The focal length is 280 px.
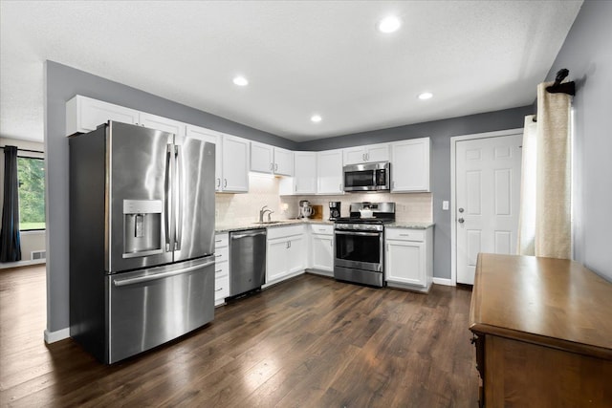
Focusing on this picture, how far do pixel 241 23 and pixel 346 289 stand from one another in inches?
132

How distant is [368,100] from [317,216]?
99.7 inches

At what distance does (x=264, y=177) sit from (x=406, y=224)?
250cm

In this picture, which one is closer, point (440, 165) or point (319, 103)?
point (319, 103)

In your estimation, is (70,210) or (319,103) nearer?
(70,210)

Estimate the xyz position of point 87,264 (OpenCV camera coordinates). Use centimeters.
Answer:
(-182, 50, 229)

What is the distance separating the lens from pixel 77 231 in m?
2.42

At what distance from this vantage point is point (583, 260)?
1.71m

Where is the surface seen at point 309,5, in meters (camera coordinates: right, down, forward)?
(0.02, -1.27, 1.76)

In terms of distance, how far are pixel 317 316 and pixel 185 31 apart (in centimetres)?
286

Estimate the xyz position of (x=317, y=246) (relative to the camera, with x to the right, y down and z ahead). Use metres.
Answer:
(0.20, 0.71, 4.63)

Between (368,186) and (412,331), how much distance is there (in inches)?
90.9

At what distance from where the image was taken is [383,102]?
3.46m

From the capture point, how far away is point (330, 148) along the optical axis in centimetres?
526

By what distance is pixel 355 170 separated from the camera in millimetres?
4566

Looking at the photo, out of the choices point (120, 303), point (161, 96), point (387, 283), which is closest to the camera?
point (120, 303)

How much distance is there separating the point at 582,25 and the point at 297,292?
11.9 feet

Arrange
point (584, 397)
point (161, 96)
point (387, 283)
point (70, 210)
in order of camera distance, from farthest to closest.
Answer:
point (387, 283), point (161, 96), point (70, 210), point (584, 397)

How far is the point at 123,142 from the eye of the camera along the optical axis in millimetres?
2158

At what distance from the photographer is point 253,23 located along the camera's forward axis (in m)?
1.95

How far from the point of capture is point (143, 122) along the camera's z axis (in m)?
2.92

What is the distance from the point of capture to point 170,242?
2.42 meters
